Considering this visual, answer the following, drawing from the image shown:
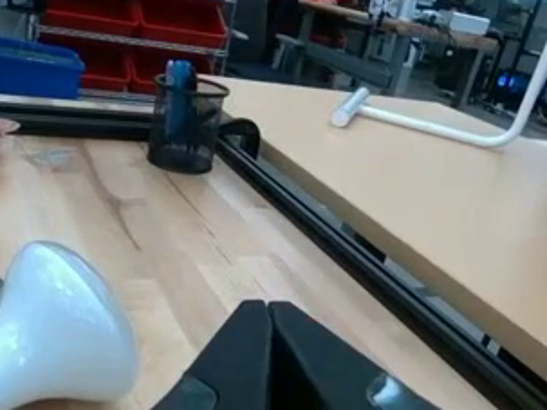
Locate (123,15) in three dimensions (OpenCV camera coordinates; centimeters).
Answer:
(-88.8, -111.3, 336.2)

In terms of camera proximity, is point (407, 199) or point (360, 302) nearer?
point (360, 302)

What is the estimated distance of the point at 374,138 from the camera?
3.289ft

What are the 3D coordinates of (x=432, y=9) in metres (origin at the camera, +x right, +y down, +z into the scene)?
(0.984, -1.227, 3.813)

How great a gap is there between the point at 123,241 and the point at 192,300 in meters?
0.098

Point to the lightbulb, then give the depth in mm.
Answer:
(37, 340), 254 mm

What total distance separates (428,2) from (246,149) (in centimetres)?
311.5

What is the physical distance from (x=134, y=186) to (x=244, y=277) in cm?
19.4

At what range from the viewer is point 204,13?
141.73 inches

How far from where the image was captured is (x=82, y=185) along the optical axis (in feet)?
1.898

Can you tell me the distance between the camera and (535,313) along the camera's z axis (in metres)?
0.520

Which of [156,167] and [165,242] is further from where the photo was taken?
[156,167]

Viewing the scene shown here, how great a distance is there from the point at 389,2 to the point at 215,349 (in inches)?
140.83

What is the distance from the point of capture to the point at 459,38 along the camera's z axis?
3.483 meters

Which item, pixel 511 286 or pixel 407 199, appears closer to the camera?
pixel 511 286

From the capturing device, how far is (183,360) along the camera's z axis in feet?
1.198

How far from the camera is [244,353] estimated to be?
0.256 ft

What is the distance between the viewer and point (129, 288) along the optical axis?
0.427 metres
